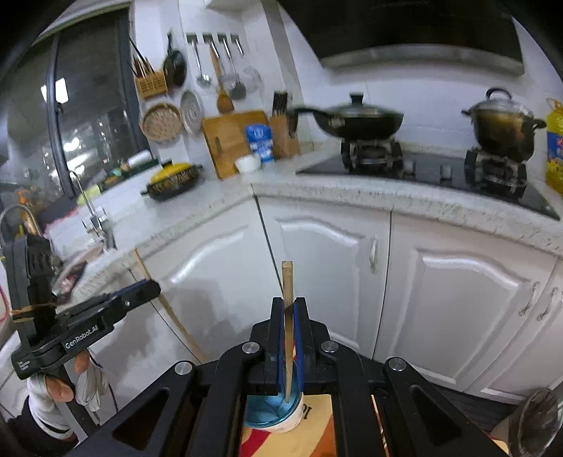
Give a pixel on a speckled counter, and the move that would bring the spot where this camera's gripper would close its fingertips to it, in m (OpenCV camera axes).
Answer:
[352,190], offset (0.149, -0.164, 0.310)

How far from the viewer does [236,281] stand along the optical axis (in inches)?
29.11

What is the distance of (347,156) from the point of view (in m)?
0.715

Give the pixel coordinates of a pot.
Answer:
(503, 126)

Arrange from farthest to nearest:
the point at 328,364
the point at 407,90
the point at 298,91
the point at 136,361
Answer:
the point at 298,91 > the point at 407,90 > the point at 136,361 > the point at 328,364

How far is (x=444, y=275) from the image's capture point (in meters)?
0.394

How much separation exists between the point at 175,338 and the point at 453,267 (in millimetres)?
799

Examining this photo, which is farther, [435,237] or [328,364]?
[435,237]

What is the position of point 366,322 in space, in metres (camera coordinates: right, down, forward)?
(0.288, 0.252, 0.673)

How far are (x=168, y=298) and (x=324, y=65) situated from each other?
1.081 meters

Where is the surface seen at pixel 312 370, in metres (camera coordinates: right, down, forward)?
(0.011, 0.045, 0.070)

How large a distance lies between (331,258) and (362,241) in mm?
136

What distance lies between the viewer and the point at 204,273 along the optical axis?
63.6 centimetres

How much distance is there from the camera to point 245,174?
0.816m

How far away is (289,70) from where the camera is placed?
80.9 cm

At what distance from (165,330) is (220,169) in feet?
2.088

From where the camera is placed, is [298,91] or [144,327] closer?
[144,327]

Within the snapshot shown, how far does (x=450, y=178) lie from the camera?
0.368 m

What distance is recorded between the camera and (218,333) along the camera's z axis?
0.726 metres

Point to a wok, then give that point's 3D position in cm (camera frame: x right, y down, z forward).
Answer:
(359, 121), at (21.7, -36.1, 50.8)
